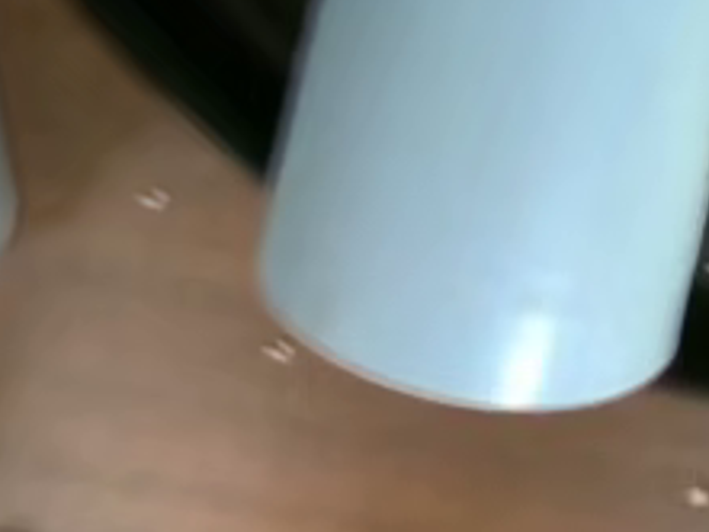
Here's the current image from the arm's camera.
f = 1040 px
[request] Where in the image do you see the light blue cup, and how far from the camera (in centimeters)?
[reply] 518,81, 14.4 cm
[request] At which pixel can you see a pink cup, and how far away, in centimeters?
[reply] There isn't a pink cup in this view.
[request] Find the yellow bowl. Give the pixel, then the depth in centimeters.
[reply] I don't see any yellow bowl in this image.
